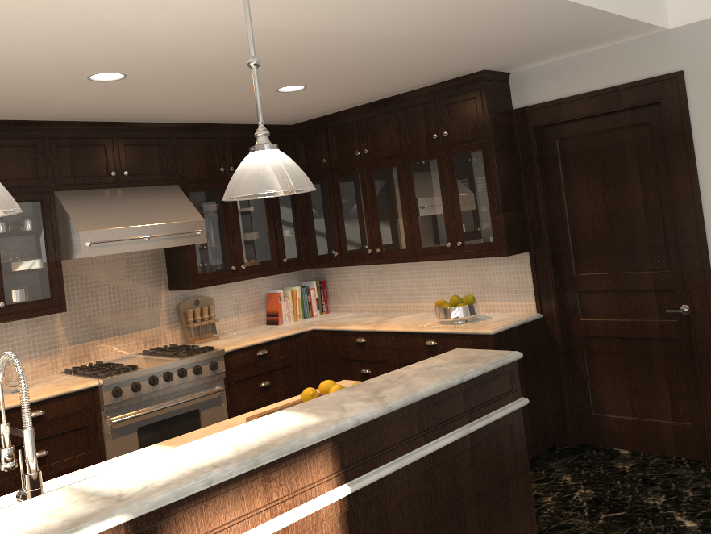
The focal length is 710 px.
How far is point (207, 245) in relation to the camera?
543 centimetres

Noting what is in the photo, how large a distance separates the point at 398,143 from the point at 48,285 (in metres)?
2.62

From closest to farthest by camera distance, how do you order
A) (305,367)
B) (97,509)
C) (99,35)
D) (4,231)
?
1. (97,509)
2. (99,35)
3. (4,231)
4. (305,367)

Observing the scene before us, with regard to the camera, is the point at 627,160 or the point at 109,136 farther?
the point at 109,136

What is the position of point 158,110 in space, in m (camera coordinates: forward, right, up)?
(4.69, -1.32, 1.05)

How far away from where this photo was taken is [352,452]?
7.34 ft

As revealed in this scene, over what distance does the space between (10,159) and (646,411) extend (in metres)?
4.35

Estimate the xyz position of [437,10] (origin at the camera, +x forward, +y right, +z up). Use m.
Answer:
(3.15, 0.37, 1.16)

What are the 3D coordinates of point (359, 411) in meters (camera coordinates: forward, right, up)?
(2.27, 0.01, -0.45)

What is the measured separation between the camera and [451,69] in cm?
453

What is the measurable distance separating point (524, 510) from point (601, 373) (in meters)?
2.22

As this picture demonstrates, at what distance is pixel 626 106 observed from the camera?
4364 millimetres

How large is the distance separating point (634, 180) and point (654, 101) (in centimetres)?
52

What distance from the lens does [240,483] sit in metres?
1.93

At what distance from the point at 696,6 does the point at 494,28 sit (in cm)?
133

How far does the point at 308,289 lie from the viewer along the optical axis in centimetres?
629

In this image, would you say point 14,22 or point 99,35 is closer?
point 14,22

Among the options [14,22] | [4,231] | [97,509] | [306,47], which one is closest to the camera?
[97,509]

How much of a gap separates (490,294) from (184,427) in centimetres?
234

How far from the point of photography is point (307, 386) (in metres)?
5.67

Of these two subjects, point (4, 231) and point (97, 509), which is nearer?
point (97, 509)

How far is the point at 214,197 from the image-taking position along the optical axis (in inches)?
216

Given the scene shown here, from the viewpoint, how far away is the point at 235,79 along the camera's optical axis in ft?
13.2
